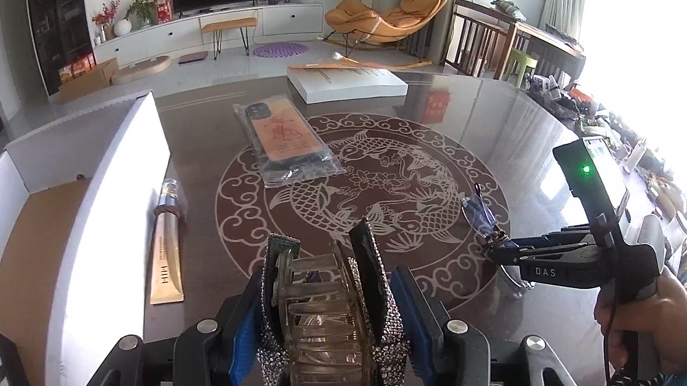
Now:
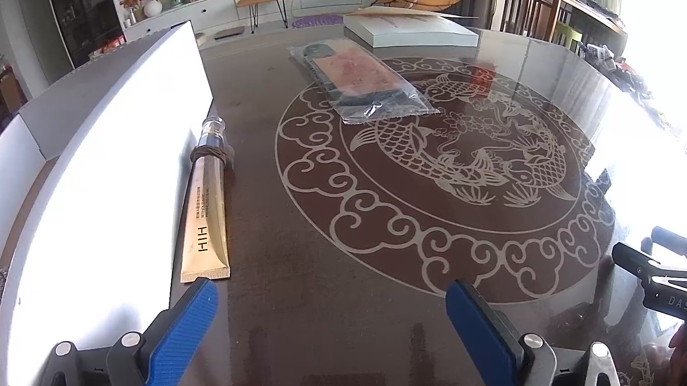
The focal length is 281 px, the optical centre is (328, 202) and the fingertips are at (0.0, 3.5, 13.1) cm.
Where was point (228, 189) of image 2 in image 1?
[182, 236]
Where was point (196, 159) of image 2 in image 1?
[158, 215]
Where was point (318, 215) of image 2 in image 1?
[242, 259]
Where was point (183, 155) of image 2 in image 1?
[149, 210]
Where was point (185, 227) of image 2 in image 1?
[152, 266]
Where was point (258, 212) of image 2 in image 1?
[201, 256]
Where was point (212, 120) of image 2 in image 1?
[169, 182]
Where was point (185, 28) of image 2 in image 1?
[149, 99]
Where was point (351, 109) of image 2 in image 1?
[273, 174]
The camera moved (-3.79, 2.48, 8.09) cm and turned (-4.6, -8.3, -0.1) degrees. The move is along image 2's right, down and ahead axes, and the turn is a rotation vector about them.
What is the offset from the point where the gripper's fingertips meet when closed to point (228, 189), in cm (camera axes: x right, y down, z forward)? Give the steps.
Match in image 1: (182, 236)
Lens distortion: too large to triangulate
Depth: about 20.6 cm
Right of the camera: about -7.7 cm
Down from the camera: about -1.0 cm
From the fingertips = (right, down, depth) - fingertips = (-7.7, -1.0, 20.6) - (0.0, 3.5, 13.1) = (-7.7, -4.5, 7.5) cm
Between the fingers? no
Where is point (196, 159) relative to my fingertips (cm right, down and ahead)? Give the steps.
Match in image 1: (158, 215)
Lens distortion: too large to triangulate
Depth: about 20.5 cm
Right of the camera: about -10.6 cm
Down from the camera: about -3.4 cm
From the fingertips = (right, down, depth) - fingertips = (-10.6, -3.4, 20.5) - (0.0, 3.5, 13.1) = (-10.6, -6.9, 7.4) cm
Between the fingers? no
